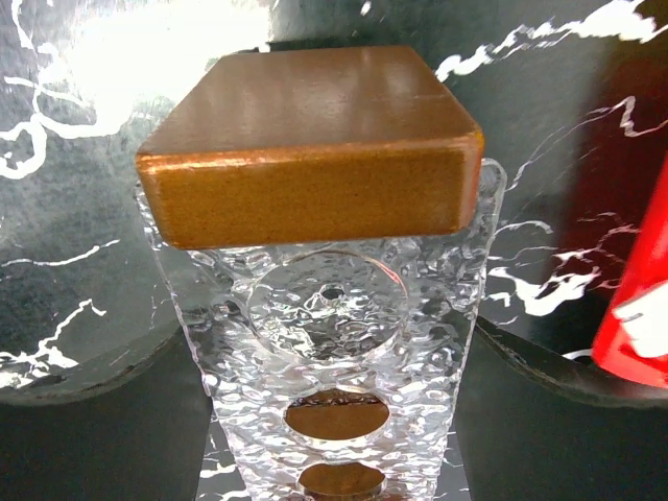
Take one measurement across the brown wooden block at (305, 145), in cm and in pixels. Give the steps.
Actual size ≈ 5.7 cm
Edges: (136, 156), (481, 135)
Apparent size = √((481 − 136)² + (156 − 135)²) = 346 px
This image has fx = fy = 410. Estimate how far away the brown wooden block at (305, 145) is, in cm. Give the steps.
Distance from the camera = focal length × actual size ÷ apparent size = 410 × 5.7 ÷ 346 = 6.8 cm
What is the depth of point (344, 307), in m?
0.09
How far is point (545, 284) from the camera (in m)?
0.21
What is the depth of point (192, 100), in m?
0.09
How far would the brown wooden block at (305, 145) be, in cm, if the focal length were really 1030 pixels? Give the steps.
Distance from the camera = focal length × actual size ÷ apparent size = 1030 × 5.7 ÷ 346 = 17.0 cm
